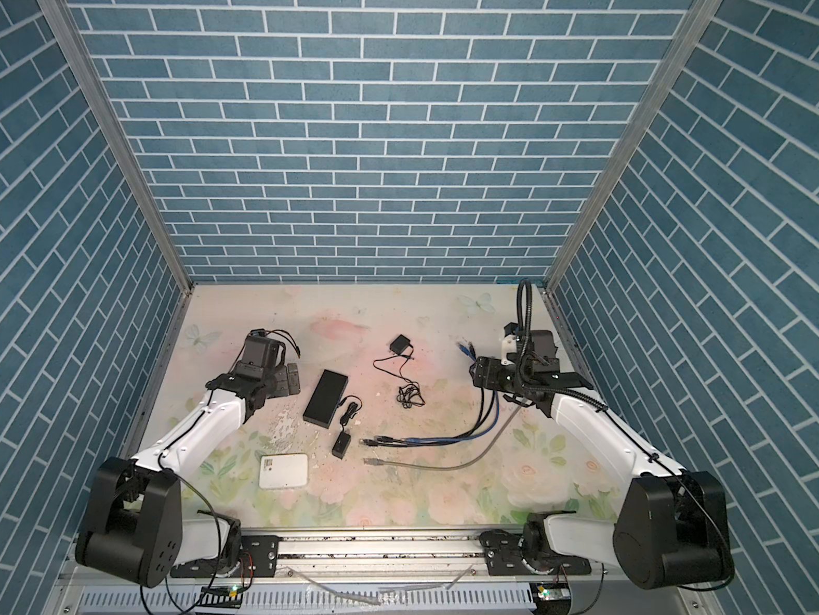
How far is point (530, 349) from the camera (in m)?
0.692
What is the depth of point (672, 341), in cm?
79.8
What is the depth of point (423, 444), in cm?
89.1
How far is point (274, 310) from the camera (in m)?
1.174
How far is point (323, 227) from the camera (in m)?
1.114
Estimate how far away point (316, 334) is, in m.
1.113
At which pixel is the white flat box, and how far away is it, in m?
(275, 470), 0.844 m
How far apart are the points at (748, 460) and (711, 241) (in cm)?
38.8
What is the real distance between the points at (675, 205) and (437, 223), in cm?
53.0
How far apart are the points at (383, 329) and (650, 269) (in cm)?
65.8
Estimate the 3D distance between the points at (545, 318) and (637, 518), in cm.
83.4
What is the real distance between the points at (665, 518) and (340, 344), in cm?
79.4
